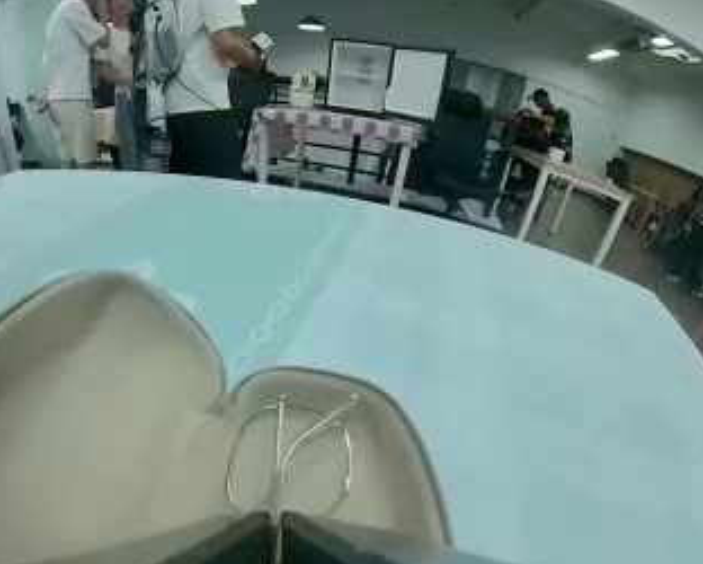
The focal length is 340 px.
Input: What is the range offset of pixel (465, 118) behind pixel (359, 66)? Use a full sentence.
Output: In this image, pixel (465, 118) is behind pixel (359, 66) by roughly 1.6 ft.
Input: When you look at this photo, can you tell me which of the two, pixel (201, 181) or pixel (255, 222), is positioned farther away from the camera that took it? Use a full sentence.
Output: Of pixel (201, 181) and pixel (255, 222), the more distant from the viewpoint is pixel (201, 181).
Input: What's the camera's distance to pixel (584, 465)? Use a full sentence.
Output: Pixel (584, 465) appears at a camera distance of 0.5 ft.
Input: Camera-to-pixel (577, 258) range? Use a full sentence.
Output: Pixel (577, 258) is at a depth of 9.6 ft.
